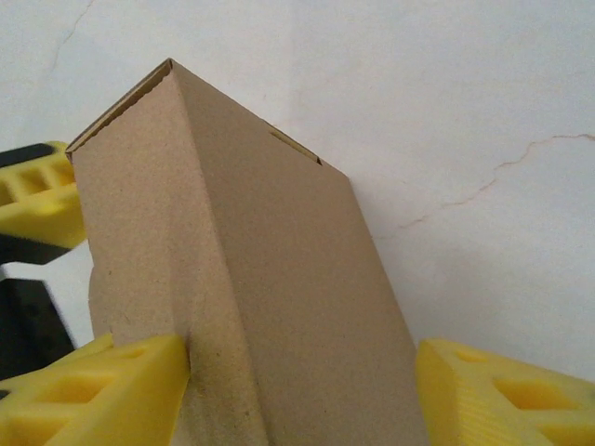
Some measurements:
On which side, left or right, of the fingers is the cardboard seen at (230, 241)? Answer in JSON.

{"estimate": "left"}

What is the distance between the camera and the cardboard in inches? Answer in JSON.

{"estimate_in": 4}

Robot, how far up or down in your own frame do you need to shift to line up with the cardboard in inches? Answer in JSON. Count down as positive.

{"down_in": -1}

